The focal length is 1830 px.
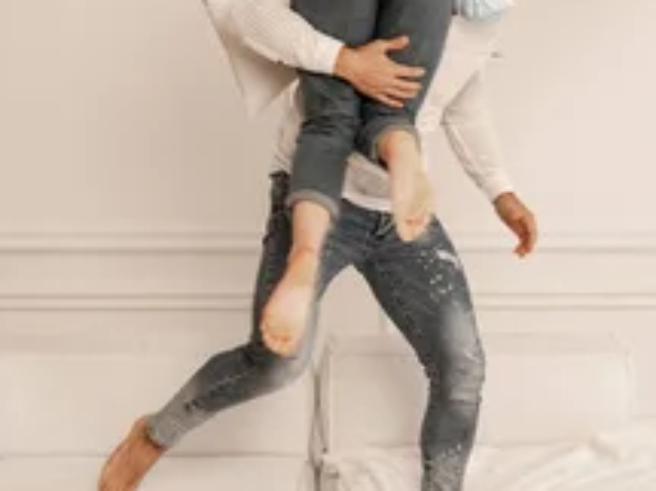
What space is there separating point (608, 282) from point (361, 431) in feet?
4.77

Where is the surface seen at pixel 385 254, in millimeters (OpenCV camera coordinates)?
(124, 19, 3887)

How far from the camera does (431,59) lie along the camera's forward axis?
11.9 feet

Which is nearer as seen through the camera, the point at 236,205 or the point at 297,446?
the point at 297,446

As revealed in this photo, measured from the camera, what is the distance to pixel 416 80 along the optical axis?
3588mm

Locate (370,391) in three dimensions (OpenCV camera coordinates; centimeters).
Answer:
(10, 34, 420)

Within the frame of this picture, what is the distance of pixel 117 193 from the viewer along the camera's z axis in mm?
5408

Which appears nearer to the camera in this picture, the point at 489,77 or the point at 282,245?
the point at 282,245

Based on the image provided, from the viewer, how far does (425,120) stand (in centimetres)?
406

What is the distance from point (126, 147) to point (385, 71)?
1.98 meters

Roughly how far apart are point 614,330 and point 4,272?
5.92ft

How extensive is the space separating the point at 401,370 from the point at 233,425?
40 centimetres

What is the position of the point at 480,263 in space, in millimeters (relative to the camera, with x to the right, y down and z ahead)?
(452, 54, 5403)

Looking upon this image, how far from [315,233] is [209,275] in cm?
199

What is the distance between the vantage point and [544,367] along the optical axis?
168 inches

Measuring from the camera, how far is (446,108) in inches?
166

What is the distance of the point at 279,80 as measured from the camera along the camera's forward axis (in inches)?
156

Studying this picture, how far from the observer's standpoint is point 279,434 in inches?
166

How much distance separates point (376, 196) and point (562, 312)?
1.70 meters

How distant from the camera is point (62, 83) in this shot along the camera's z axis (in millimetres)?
5382

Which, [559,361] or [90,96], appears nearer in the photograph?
[559,361]
